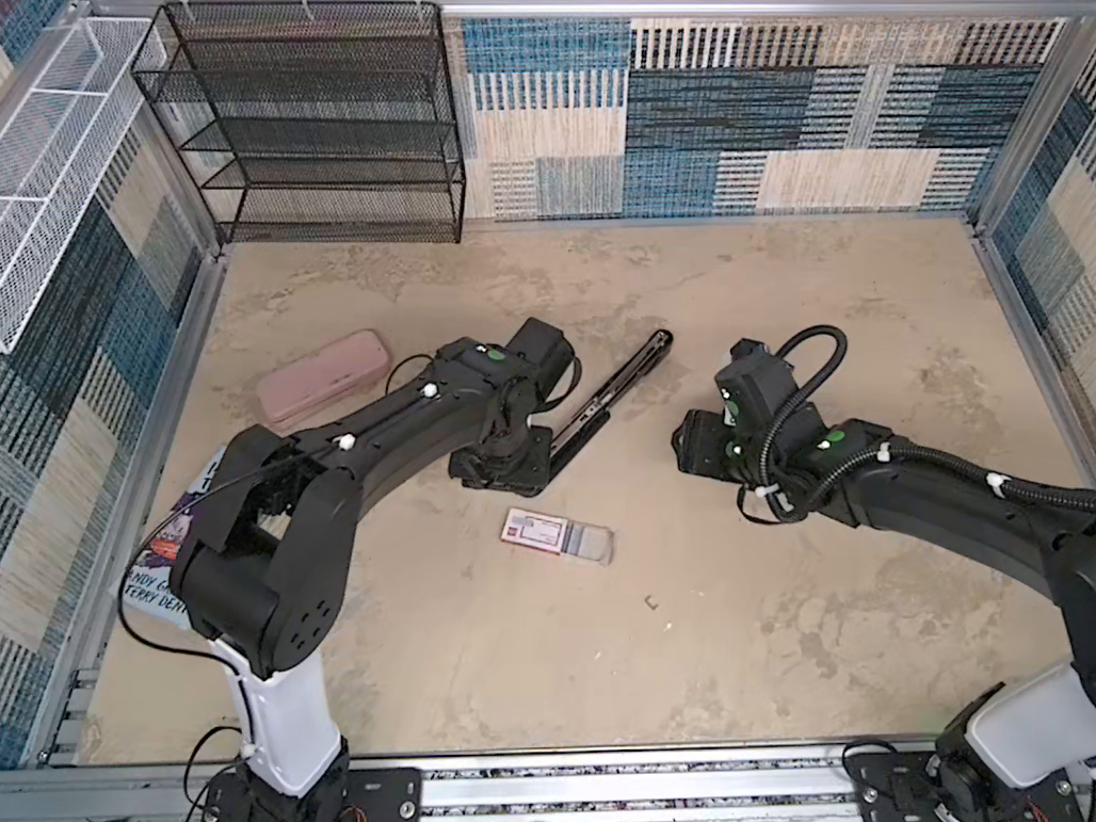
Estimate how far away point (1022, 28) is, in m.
1.052
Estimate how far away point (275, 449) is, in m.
0.506
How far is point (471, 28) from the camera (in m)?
1.029
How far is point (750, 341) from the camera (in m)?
0.860
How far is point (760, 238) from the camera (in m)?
1.231
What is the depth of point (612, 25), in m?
1.034
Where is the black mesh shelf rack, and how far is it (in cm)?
(297, 122), 112.5 cm
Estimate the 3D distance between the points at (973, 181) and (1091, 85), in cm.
23.5
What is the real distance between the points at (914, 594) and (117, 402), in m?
0.974
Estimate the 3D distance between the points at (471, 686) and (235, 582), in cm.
41.5
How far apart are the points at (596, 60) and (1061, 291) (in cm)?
71.1
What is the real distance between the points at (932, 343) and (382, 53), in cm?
82.8
